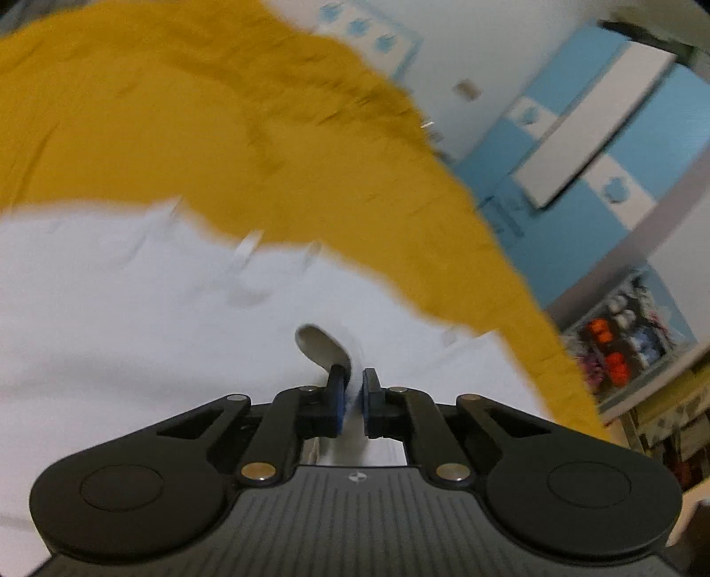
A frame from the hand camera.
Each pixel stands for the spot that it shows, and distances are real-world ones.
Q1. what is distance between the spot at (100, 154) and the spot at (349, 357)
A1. 34.8 centimeters

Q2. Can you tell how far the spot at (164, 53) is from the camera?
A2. 53.7 centimeters

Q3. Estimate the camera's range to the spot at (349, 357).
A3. 14.5 centimeters

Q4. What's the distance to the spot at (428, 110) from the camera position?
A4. 169.6 centimeters

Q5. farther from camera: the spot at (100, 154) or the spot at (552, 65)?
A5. the spot at (552, 65)

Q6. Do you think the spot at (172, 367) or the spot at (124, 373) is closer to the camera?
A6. the spot at (124, 373)

